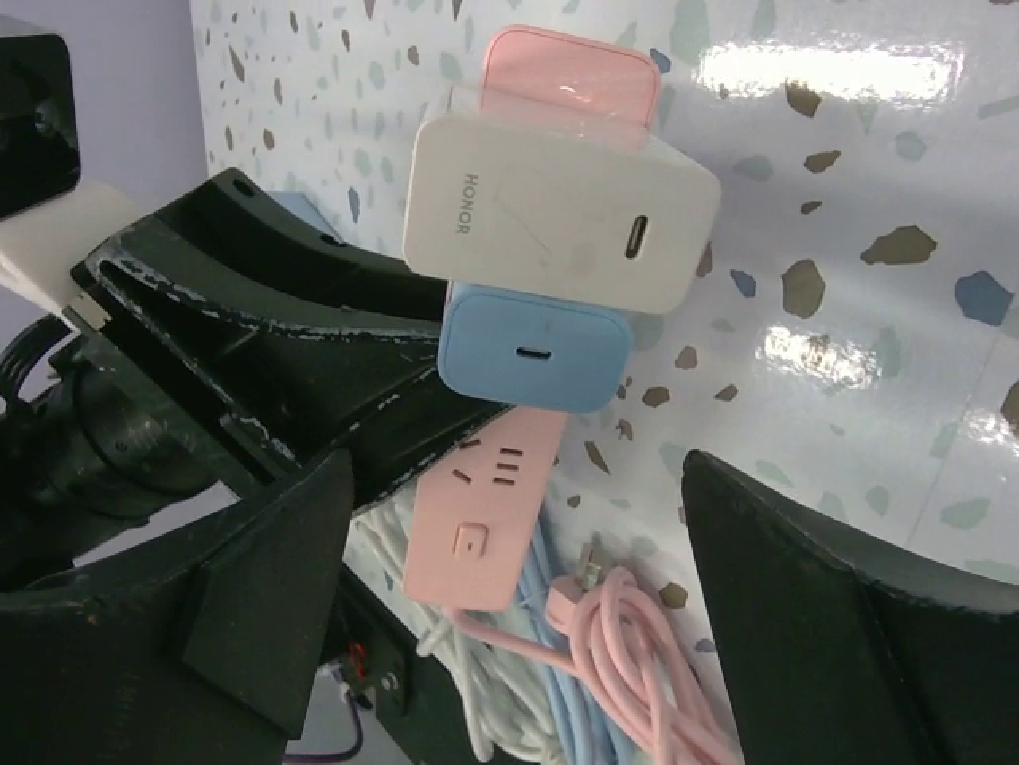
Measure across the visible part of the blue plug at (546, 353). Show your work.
Physical size ≈ 4.1 cm
Edges: (441, 335), (625, 367)
Size in the image = √((625 − 441)² + (367 − 335)²) = 187 px
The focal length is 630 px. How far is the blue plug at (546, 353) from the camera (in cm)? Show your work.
Depth = focal length × physical size / size in the image = 630 × 4.1 / 187 = 13.8 cm
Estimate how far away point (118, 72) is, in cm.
52.2
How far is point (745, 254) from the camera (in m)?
0.216
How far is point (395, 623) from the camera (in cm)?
48.4
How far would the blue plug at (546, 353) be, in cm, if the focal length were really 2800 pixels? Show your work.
Depth = focal length × physical size / size in the image = 2800 × 4.1 / 187 = 61.4 cm
